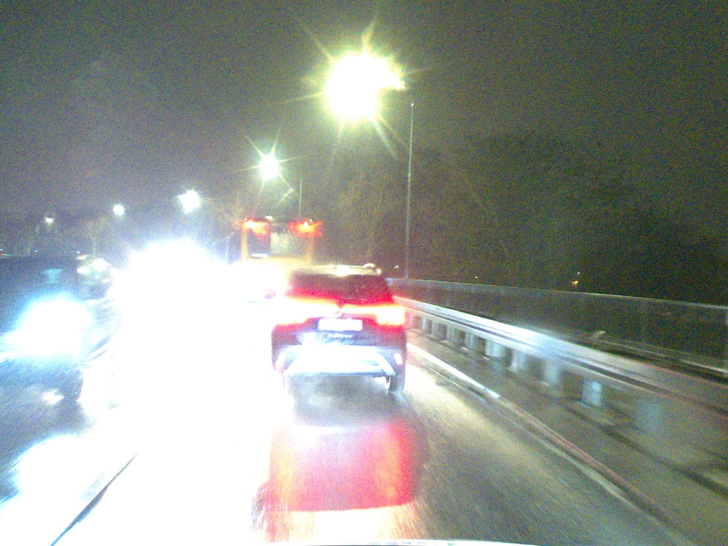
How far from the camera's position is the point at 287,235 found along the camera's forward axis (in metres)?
24.7

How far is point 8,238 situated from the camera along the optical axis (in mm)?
8498

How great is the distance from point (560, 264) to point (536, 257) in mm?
3574

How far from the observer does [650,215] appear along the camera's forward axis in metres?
33.2

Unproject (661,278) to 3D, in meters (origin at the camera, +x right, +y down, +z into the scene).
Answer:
(13.26, 0.22, 32.78)

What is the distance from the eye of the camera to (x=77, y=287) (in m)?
9.04

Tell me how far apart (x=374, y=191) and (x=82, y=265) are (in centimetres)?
2960

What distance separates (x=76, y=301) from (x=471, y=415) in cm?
496

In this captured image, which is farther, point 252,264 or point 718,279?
point 718,279

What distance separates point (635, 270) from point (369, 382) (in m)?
27.3

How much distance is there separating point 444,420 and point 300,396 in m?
1.85

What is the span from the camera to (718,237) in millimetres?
47681

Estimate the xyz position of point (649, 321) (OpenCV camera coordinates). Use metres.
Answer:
(4.83, 0.78, 12.45)

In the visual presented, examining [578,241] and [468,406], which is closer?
[468,406]

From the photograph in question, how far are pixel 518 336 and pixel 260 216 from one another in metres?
15.8

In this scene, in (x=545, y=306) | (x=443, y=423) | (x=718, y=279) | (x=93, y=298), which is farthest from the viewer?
(x=718, y=279)

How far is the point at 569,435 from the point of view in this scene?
664cm

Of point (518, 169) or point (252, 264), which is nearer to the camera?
point (252, 264)

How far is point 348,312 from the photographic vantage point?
8.23 metres

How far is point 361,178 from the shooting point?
3845cm

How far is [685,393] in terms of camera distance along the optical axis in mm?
5740

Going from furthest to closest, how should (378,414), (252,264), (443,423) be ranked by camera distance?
(252,264) > (378,414) > (443,423)

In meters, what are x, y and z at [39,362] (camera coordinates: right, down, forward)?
(-3.75, 0.99, 8.48)
